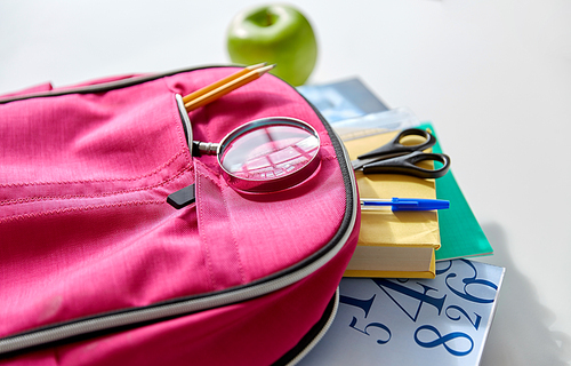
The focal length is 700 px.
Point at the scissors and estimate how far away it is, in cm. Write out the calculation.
Location: (403, 157)
Edge pixels: (351, 161), (448, 156)
Apparent size = sqrt((448 - 351)**2 + (161 - 156)**2) = 97 px
Actual size ~ 9.1 cm
Depth = focal length * actual size / apparent size = 700 * 9.1 / 97 = 65.7 cm
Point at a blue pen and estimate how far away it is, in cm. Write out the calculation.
Location: (404, 204)
Edge pixels: (361, 204), (449, 204)
Apparent size = 449 - 361 = 88 px
Actual size ~ 7.7 cm
Depth = focal length * actual size / apparent size = 700 * 7.7 / 88 = 61.2 cm
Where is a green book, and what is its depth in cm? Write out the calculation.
Location: (457, 219)
Edge pixels: (428, 122), (467, 255)
Apparent size = sqrt((467 - 428)**2 + (255 - 122)**2) = 139 px
Actual size ~ 12.9 cm
Depth = focal length * actual size / apparent size = 700 * 12.9 / 139 = 65.0 cm
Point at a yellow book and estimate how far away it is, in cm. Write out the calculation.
Location: (393, 228)
Edge pixels: (377, 135), (403, 277)
Apparent size = sqrt((403 - 377)**2 + (277 - 135)**2) = 144 px
Actual size ~ 12.5 cm
Depth = focal length * actual size / apparent size = 700 * 12.5 / 144 = 60.8 cm
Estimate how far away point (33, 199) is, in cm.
55.8
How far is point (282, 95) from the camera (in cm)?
64.9
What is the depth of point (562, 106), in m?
0.802
